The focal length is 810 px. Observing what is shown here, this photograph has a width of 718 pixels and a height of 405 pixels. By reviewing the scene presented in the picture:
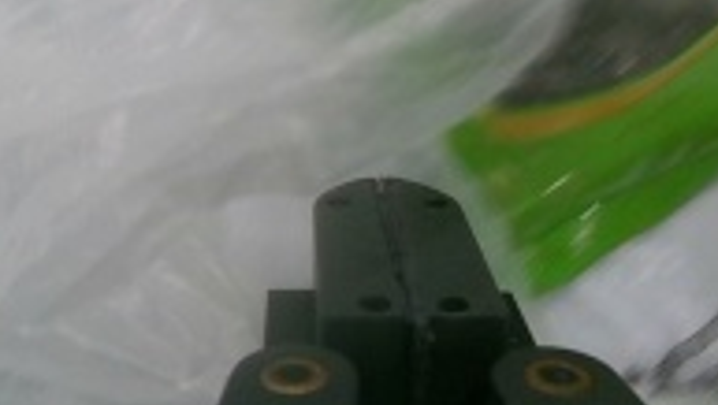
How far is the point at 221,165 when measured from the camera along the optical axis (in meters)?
0.114

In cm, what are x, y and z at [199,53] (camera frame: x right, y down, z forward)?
(-2.4, -2.2, 11.8)

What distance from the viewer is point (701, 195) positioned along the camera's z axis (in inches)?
5.51

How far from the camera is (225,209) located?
11.2 centimetres

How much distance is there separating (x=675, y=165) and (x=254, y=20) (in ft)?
0.248

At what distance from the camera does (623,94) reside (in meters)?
0.129

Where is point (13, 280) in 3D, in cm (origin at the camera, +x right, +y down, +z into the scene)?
(-4.3, 1.0, 9.7)

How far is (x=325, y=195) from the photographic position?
0.345 ft

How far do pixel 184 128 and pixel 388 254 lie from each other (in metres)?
0.040

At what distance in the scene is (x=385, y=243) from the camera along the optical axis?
3.60 inches

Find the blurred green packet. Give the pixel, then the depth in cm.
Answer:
[634, 146], 12.8 cm

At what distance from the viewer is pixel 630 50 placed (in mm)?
133

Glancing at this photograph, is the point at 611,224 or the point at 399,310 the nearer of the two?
the point at 399,310

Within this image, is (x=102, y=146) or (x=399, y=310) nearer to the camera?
(x=399, y=310)

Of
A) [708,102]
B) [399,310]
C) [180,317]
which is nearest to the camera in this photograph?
[399,310]

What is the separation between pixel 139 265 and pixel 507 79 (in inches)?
2.43

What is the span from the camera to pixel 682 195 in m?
0.138

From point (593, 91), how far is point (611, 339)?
38mm
